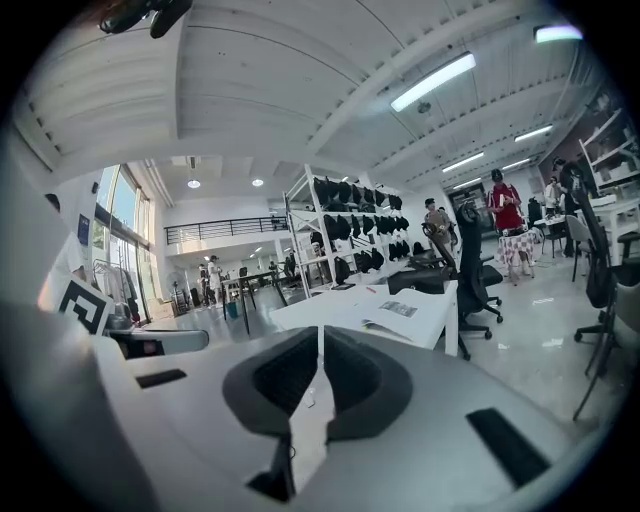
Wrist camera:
What distance separates the book @ (395, 318) from pixel (383, 199), in meters? Reply in plain English.
2.08 m or so.
By what amount is pixel (375, 253) deeper than the book @ (395, 318), in meters? Reply in plain English.
1.31 m behind.
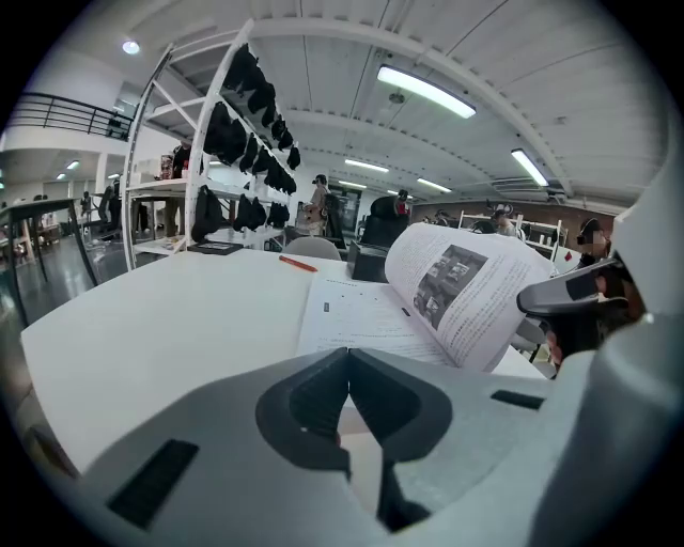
What distance separates pixel (391, 353) from the red pen @ (296, 263), in meters? Reply in plain English.
0.34 m or so.
By what amount is pixel (406, 168) deeper than the red pen @ (296, 263), in meters? Reply in plain English.
3.69 m behind.
